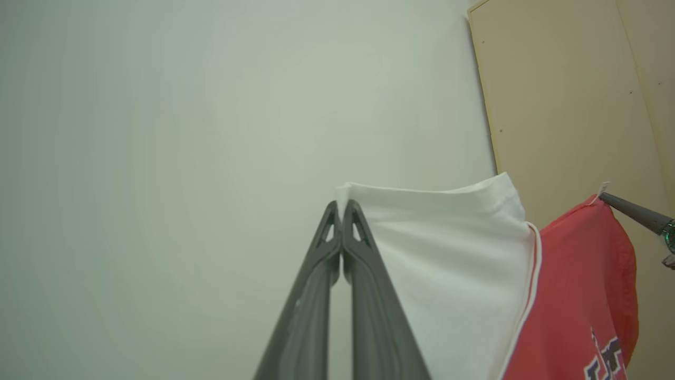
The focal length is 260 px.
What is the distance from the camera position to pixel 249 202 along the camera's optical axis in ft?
1.79

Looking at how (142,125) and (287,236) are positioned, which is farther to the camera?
(287,236)

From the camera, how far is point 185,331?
0.47 meters

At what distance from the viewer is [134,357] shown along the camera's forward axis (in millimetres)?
415

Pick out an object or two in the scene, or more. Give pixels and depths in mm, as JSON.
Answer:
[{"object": "pale wall", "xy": [158, 159], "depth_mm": 452}]

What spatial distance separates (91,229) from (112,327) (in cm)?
16.6

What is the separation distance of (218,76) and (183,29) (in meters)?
0.11

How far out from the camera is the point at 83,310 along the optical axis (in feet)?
1.27

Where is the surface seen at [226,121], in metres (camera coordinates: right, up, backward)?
(-0.230, 0.166, -0.527)

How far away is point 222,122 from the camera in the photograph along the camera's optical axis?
52.2cm

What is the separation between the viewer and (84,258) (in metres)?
0.40

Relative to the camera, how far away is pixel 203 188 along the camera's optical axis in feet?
1.63

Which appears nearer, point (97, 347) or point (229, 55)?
point (97, 347)

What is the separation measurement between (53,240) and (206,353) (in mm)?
322

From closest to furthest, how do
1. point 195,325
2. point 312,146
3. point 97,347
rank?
point 97,347, point 195,325, point 312,146

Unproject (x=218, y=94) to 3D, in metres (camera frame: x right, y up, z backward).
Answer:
(-0.245, 0.220, -0.523)

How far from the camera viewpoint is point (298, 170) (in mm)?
593

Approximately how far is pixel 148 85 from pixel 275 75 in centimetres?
25.4
